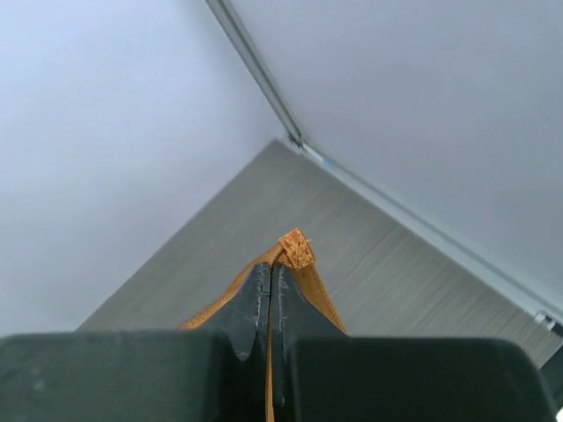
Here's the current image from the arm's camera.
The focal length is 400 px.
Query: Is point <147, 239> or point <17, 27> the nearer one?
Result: point <17, 27>
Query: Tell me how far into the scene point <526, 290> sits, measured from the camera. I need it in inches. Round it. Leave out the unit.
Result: 23
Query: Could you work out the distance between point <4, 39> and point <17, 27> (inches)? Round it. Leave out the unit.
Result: 1
